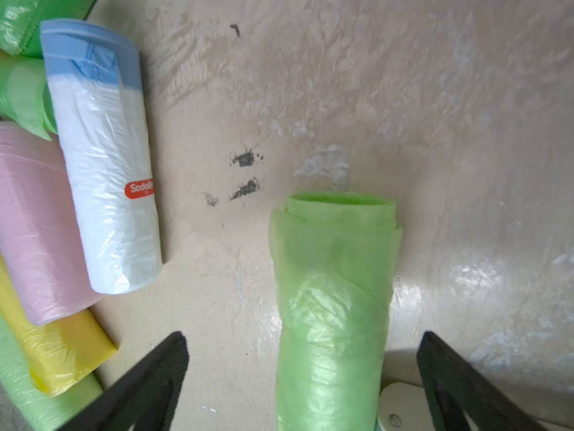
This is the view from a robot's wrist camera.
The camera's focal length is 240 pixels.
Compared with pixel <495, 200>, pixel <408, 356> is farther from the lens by 0.029 m.
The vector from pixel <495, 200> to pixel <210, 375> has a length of 0.228 m.
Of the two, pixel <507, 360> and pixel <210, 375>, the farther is pixel <210, 375>.
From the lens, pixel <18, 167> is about 0.182 m away.
